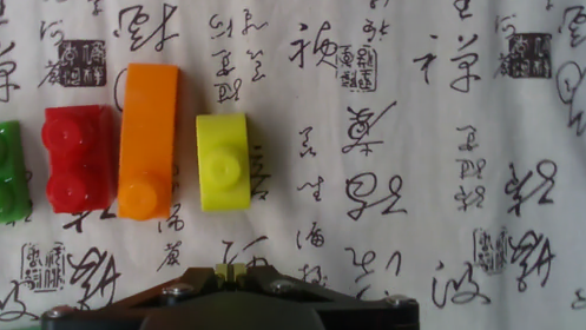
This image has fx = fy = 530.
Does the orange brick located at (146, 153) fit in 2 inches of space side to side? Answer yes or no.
yes

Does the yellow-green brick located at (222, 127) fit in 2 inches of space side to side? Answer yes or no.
yes

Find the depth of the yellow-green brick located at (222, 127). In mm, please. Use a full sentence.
Relative to the camera, the yellow-green brick located at (222, 127) sits at a depth of 321 millimetres.

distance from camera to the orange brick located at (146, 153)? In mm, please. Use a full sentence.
In this image, the depth of the orange brick located at (146, 153) is roughly 313 millimetres.

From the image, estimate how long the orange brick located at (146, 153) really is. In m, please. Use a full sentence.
Physically, the orange brick located at (146, 153) is about 0.095 metres in length.

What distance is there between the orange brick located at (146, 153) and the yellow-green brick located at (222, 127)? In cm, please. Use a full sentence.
From the orange brick located at (146, 153) to the yellow-green brick located at (222, 127) it is 4.7 centimetres.

